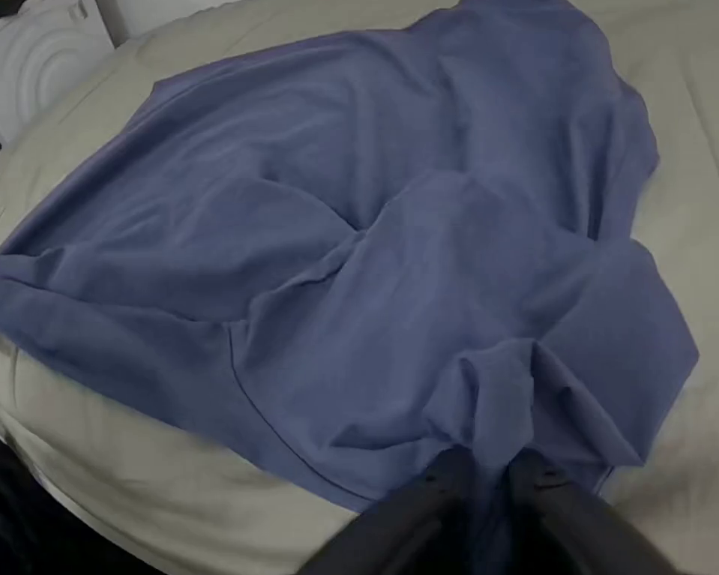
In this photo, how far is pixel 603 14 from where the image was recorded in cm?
39.1

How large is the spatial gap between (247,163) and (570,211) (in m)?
0.222

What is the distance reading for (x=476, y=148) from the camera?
0.236 m

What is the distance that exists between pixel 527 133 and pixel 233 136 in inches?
9.19

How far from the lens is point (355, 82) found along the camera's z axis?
12.29 inches

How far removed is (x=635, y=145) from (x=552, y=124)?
0.055m

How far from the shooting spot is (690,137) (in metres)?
0.227

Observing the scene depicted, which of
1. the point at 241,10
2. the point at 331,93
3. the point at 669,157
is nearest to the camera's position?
the point at 669,157

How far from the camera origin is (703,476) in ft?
0.385

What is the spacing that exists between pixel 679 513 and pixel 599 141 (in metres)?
0.206

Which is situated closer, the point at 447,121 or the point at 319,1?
the point at 447,121

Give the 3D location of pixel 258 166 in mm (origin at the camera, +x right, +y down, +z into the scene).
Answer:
(-75, -83, 294)

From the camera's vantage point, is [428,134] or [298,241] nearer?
[298,241]

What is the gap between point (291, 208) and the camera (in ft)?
0.841

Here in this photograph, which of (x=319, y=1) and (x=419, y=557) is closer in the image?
(x=419, y=557)

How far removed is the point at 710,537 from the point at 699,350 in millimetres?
86

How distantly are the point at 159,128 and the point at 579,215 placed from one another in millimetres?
388

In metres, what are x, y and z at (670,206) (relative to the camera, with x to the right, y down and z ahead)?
(0.179, -0.048, 0.198)

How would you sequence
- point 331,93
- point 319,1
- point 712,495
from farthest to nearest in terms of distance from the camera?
point 319,1, point 331,93, point 712,495

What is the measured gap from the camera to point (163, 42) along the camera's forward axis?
911mm

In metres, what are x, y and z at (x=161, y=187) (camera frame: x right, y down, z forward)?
(-0.172, -0.080, 0.338)

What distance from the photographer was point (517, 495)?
0.246 feet

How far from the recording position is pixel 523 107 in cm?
24.3
